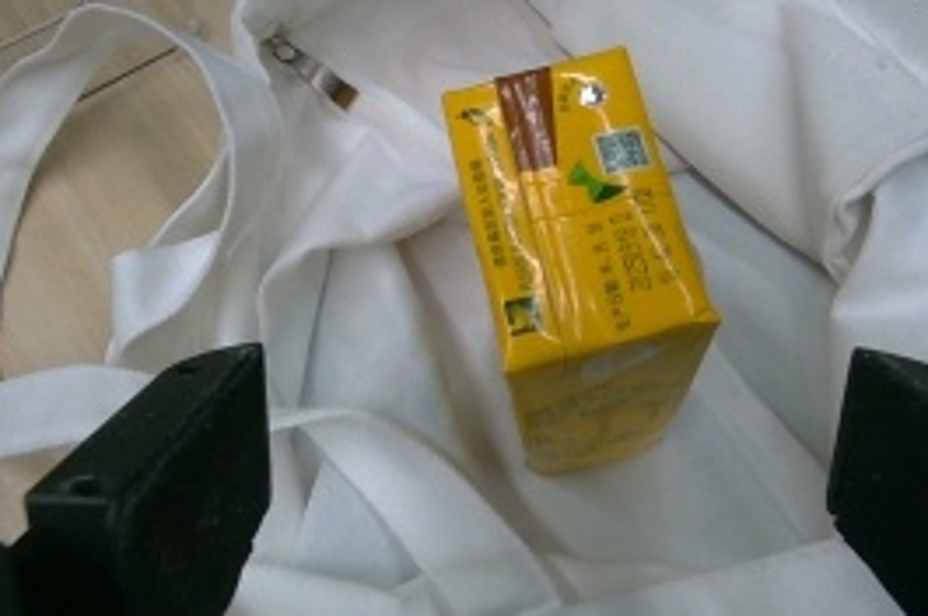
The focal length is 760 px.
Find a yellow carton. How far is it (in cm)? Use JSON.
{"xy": [604, 313], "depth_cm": 13.8}
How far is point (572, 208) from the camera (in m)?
0.145
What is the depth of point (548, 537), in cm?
22.4
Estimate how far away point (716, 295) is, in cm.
25.6
